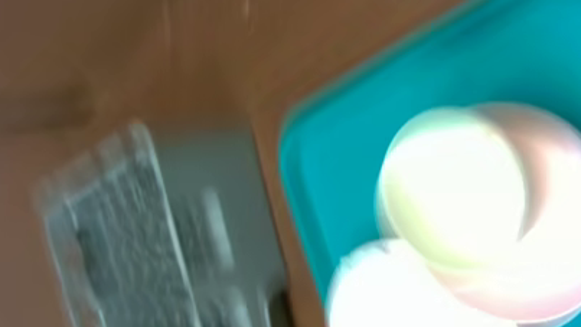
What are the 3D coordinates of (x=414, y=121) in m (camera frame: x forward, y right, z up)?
(0.329, 0.089, 0.030)

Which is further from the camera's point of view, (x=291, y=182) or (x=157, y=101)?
(x=157, y=101)

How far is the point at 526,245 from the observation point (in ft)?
0.766

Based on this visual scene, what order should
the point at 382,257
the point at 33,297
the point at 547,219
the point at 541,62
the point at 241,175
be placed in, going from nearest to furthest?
the point at 547,219, the point at 541,62, the point at 382,257, the point at 241,175, the point at 33,297

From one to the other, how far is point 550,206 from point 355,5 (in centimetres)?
21.6

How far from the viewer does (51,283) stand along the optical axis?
2.742ft

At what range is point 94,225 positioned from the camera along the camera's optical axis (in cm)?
61.8

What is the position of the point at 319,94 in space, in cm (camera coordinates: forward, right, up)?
(40.4, 2.6, 5.8)

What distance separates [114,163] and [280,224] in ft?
0.635

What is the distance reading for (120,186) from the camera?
0.543 meters

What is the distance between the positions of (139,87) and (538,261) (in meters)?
0.580

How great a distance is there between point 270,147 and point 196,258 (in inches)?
4.99

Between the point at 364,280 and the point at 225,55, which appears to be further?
the point at 225,55

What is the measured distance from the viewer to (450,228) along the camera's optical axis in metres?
0.218

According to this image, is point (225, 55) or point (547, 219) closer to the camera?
point (547, 219)

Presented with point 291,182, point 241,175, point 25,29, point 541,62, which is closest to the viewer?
point 541,62

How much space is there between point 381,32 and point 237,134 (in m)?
0.194

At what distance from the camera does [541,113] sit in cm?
26.0

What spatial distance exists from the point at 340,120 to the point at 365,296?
0.143 meters

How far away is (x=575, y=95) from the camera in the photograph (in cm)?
24.4

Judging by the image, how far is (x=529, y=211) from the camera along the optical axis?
0.644 feet

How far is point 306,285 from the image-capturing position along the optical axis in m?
0.456

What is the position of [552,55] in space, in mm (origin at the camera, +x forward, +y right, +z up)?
(251, 146, 60)
